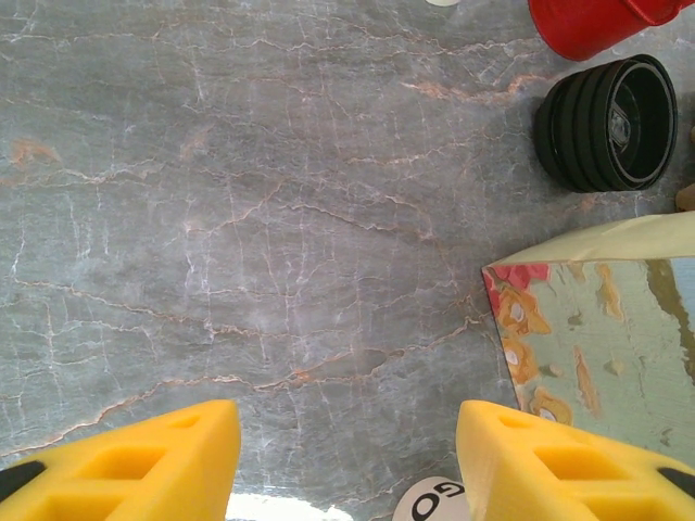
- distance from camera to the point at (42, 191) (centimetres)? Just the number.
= 20.7
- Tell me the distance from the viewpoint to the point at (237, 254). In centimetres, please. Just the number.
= 24.1
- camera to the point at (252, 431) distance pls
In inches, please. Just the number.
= 9.4
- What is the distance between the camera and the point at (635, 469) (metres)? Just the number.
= 0.062
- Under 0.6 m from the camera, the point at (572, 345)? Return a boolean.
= true
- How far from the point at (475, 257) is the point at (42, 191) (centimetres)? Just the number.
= 26.1
